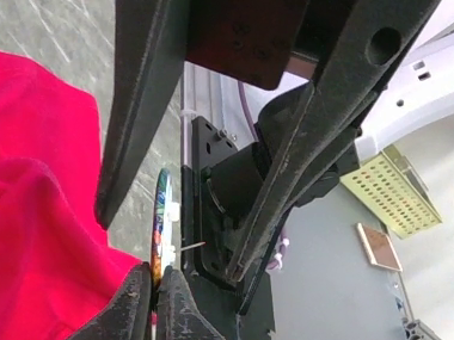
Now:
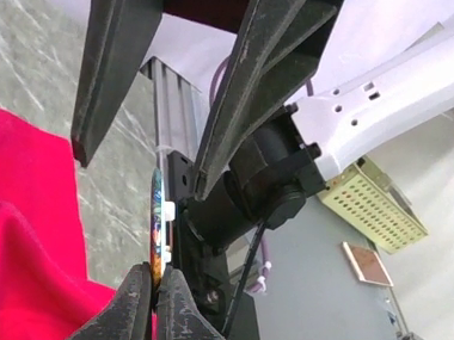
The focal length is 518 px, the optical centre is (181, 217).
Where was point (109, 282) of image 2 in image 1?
[129, 249]
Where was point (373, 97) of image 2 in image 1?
[423, 77]
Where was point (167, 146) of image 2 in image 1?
[192, 110]
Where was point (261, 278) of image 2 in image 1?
[278, 255]
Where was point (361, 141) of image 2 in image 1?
[404, 123]
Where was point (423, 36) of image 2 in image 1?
out of view
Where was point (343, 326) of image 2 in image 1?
[353, 308]
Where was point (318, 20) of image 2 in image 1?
moved
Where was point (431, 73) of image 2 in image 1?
out of view
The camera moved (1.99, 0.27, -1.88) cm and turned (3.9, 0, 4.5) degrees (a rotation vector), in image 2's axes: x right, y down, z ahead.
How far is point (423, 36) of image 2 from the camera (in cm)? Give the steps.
Same point in image 1: out of view, so can't triangulate
Depth ≈ 73.3 cm
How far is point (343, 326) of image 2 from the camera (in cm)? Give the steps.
Same point in image 1: (353, 308)
Lens distortion: small
With the camera's turn undone = (353, 308) rotated by (-3.9, 0, -4.5) degrees = (363, 331)
Shift in x = 363 - 343 = 20 px
Pixels from centre = 363 - 181 = 182 px
Depth = (focal length * move right - pixels from centre * move ahead) / shift = (518 * 1.99 - 182 * (-1.88)) / 20 = (1030.82 - (-342.16)) / 20 = 1372.98 / 20 = 68.6 cm
